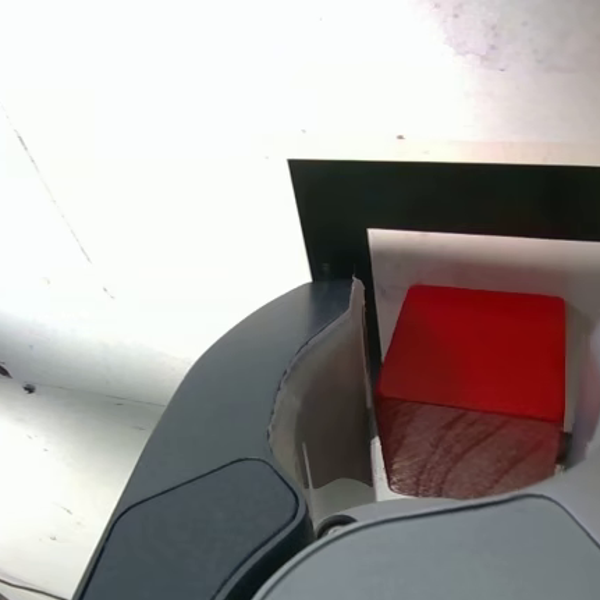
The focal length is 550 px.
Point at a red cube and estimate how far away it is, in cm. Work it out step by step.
Location: (471, 383)
Endpoints: (376, 387), (564, 401)
Size in the image = sqrt((564 - 376)^2 + (401 - 387)^2) = 189 px
Actual size: about 3.9 cm
Depth = focal length * actual size / size in the image = 550 * 3.9 / 189 = 11.3 cm
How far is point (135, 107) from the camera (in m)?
0.132
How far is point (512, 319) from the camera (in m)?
0.131
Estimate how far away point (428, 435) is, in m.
0.121
